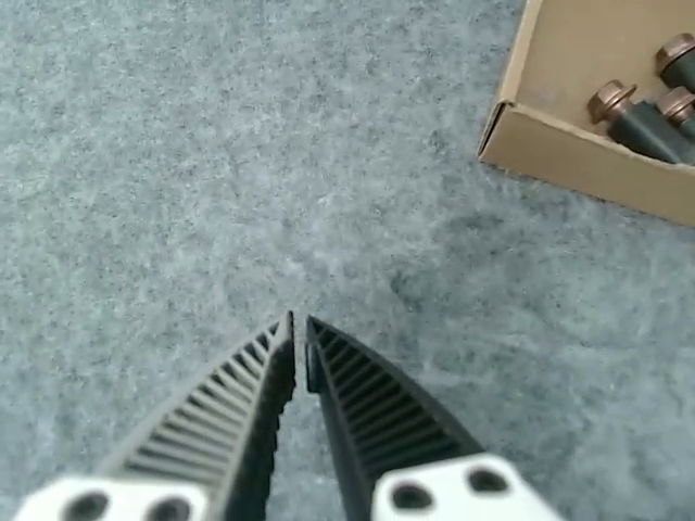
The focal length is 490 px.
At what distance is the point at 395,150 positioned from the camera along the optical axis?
205 millimetres

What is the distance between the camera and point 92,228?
20.5 centimetres

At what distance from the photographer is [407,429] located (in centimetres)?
9.0

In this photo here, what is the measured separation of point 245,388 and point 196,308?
0.321 feet

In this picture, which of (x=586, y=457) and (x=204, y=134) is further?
(x=204, y=134)

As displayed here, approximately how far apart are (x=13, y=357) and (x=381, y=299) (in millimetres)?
145

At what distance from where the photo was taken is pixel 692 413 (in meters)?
0.17

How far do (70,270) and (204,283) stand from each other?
0.06 metres

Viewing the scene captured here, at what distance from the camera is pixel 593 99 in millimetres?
208

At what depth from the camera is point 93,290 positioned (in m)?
0.20

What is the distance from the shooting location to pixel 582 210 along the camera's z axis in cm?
19.3

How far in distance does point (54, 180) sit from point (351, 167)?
12.9cm

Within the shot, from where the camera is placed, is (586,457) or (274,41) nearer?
(586,457)

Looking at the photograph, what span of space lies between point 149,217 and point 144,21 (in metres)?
0.10

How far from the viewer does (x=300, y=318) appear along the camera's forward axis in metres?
0.19

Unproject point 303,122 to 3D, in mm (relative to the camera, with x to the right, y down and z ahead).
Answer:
(-19, -61, 212)

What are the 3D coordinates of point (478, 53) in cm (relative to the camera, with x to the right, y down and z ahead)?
(5.7, -9.2, 21.6)

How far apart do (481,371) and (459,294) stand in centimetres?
2.9

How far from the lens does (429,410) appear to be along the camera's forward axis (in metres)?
0.09

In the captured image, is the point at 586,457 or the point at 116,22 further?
the point at 116,22

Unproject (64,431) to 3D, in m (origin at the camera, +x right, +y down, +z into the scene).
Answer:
(-0.105, 0.062, 0.182)
